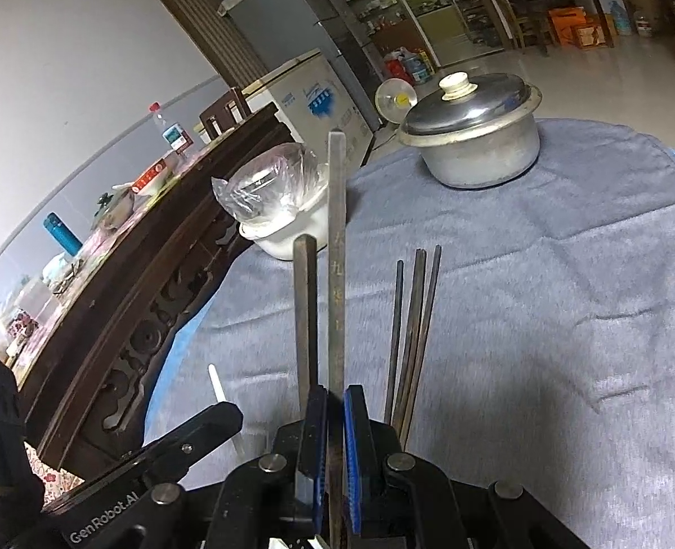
The distance from the camera to the spot at (585, 505) is 5.5 inches.
The distance between the lens and the spot at (276, 245) is 20.2 inches.
The extra depth of the spot at (382, 56) over the spot at (273, 63) is 39.4 inches.
